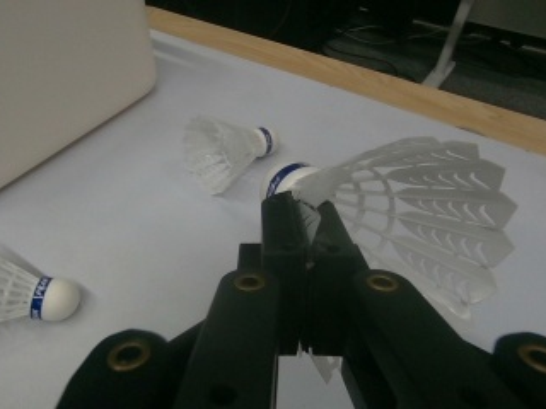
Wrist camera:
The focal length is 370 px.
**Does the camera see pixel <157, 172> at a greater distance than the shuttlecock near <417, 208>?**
yes

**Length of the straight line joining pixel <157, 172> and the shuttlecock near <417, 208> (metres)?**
Roughly 0.233 metres.

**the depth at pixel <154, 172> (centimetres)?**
Looks like 31.9 centimetres.

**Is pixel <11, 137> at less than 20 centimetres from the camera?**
no

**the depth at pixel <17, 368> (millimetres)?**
The camera is 208 millimetres from pixel <17, 368>.

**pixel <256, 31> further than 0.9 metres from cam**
yes

